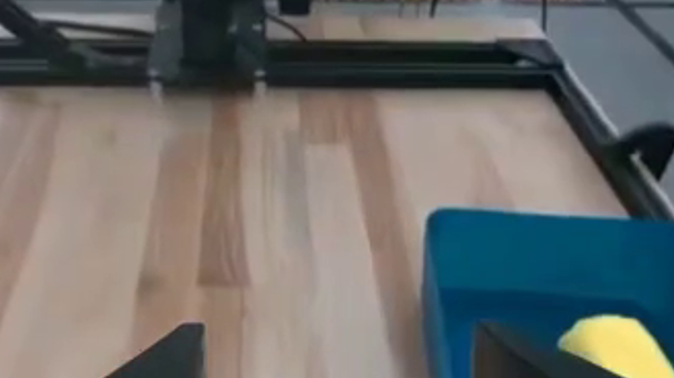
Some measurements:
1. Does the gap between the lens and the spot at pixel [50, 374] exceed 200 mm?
Yes
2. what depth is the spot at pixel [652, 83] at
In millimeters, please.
2604 mm
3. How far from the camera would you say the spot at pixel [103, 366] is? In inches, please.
15.9 in
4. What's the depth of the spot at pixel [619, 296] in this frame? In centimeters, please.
49.3 cm
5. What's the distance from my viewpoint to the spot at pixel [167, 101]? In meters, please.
0.664 m
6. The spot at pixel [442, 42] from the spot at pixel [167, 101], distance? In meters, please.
0.317 m
